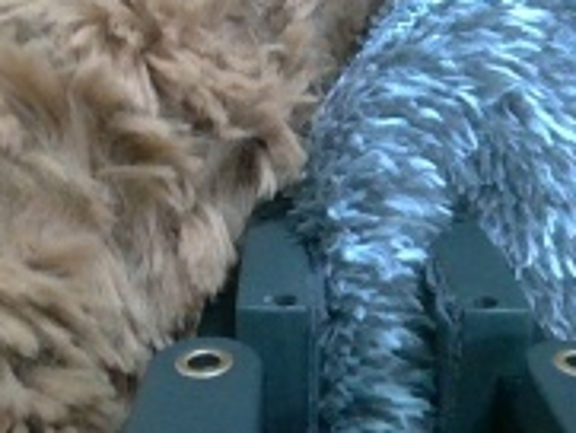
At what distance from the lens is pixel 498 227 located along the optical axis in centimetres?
10.0

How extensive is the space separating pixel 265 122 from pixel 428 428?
0.05m

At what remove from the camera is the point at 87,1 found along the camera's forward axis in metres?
0.09

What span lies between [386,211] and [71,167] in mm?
41

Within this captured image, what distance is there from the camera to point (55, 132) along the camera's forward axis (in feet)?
0.29

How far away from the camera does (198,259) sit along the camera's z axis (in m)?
0.09

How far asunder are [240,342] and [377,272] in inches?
0.86

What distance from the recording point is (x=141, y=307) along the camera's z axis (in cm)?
8.9

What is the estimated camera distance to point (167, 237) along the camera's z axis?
0.09m

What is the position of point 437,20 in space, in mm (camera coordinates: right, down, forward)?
(21, -28, 100)

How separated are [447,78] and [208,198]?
0.122ft

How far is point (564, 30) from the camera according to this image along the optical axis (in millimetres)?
103

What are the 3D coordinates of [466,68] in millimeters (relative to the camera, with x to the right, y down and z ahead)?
(25, -21, 98)

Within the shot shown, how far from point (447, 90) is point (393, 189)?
1.6 cm

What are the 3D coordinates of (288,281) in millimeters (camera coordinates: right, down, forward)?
(0, 8, 85)

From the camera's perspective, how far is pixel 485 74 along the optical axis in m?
0.10

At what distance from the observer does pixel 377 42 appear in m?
0.10

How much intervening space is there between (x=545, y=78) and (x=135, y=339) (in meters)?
0.07
